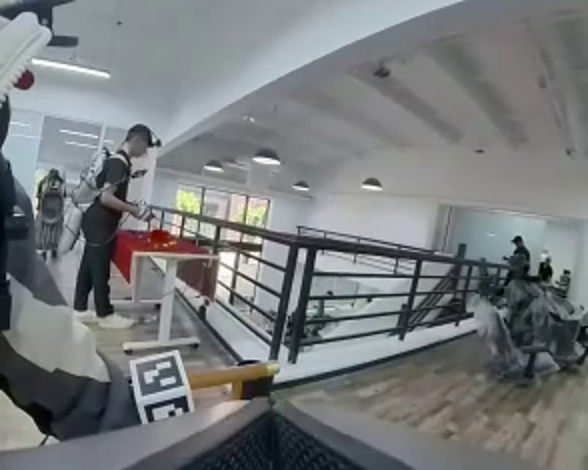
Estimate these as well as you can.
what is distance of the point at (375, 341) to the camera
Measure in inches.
109.2 inches.
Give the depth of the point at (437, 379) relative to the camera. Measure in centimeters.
230.0 centimeters.
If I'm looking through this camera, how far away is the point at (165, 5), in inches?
127.1 inches.
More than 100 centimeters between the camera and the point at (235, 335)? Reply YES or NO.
YES.
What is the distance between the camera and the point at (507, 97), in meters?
3.814 meters.
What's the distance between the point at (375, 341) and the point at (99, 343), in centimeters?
240.5 centimeters.
